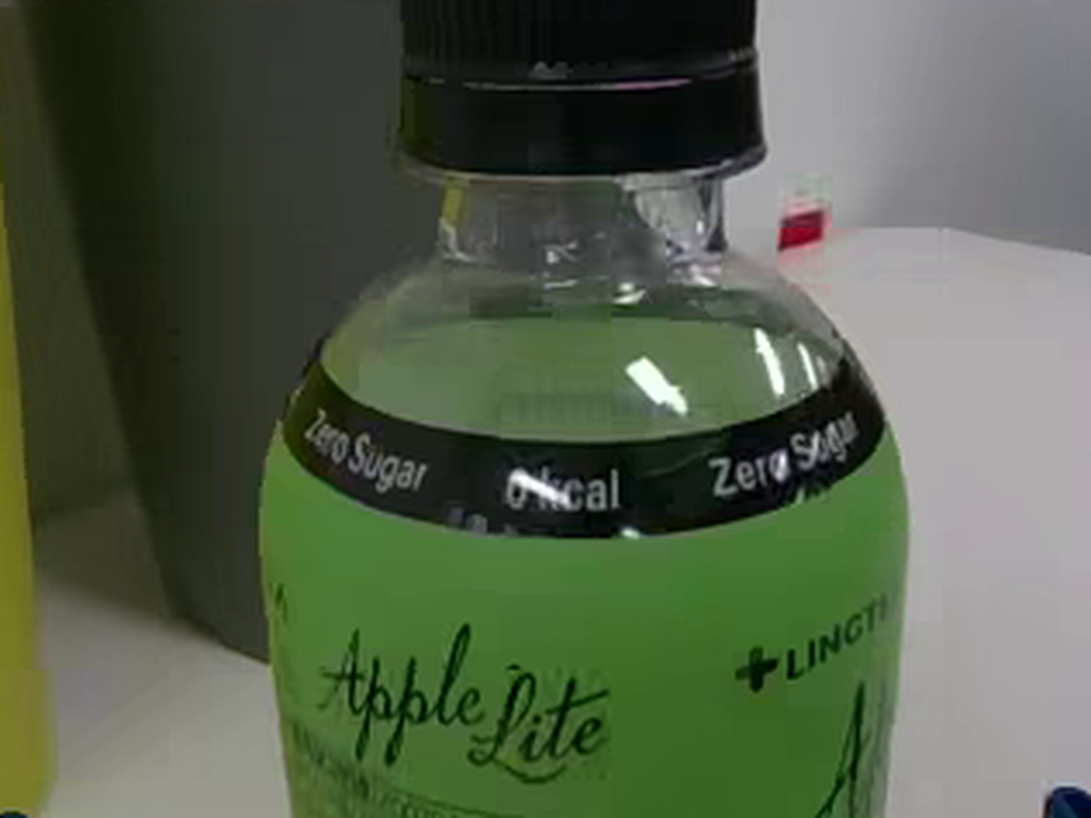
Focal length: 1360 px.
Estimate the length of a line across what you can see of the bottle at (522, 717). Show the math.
Real span: about 5.6 cm
Opposite edges: (284, 717), (889, 717)
Span in the image = 889 - 284 = 605 px
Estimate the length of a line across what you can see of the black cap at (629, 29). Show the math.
Real span: about 2.9 cm
Opposite edges: (405, 29), (754, 29)
Span in the image = 754 - 405 = 349 px
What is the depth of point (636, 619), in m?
0.106
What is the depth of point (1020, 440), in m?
0.521
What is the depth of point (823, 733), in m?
0.118
